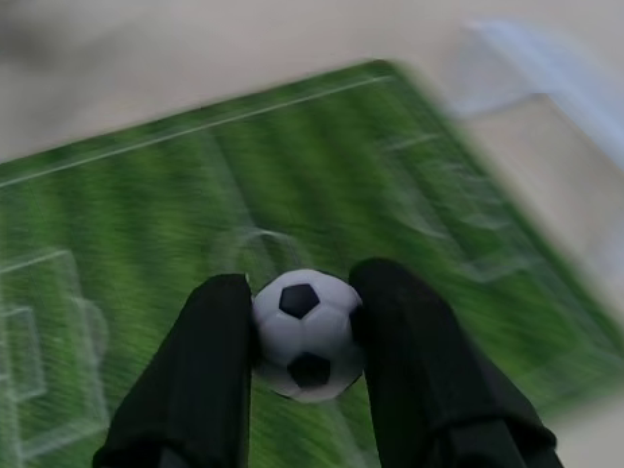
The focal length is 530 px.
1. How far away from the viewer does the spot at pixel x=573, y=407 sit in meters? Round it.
0.18m
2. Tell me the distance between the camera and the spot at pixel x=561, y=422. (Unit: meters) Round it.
0.18m
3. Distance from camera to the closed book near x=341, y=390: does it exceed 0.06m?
Not found
